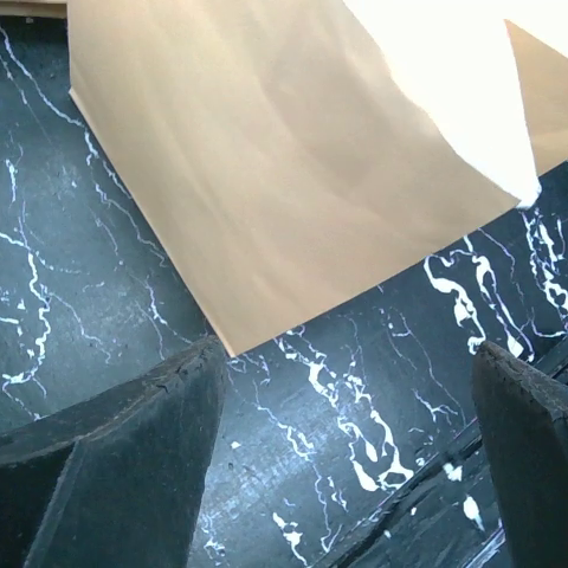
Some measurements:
Operator: from the fingertips, is the paper bag located at (314, 130) under 3 centimetres away
Robot: no
